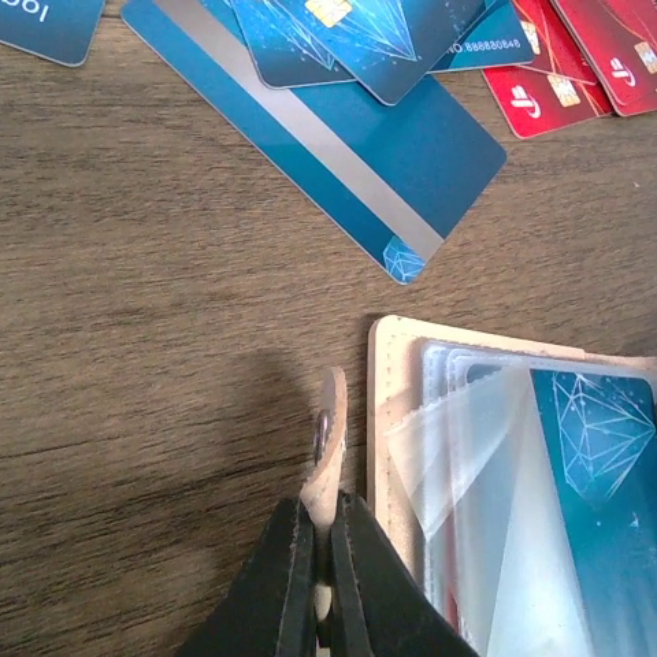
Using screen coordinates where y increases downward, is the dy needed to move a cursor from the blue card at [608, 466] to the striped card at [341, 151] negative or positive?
Negative.
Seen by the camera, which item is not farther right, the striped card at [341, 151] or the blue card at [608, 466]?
The striped card.
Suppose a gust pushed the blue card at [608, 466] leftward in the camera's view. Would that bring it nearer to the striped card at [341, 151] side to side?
Yes.
